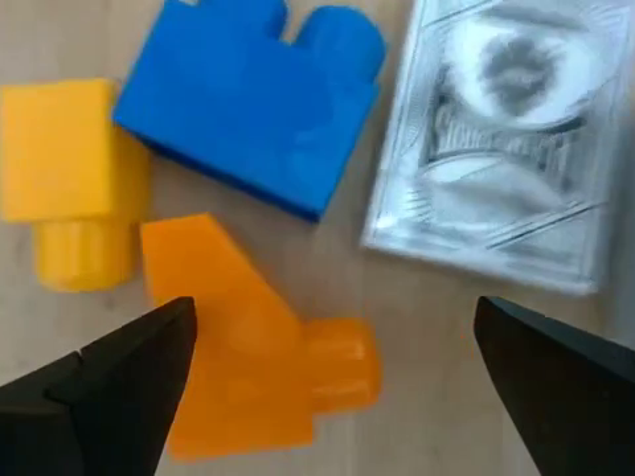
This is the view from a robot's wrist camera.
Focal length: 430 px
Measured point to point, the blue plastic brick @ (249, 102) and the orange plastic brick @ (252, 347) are 6.4 cm apart.
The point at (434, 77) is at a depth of 12.7 cm.
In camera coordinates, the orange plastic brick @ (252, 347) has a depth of 10.9 cm.
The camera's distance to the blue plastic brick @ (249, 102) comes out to 11.4 cm.
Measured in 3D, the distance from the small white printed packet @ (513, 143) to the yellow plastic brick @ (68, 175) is 12.5 cm.
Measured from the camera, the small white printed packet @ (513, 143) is 12.6 cm away.
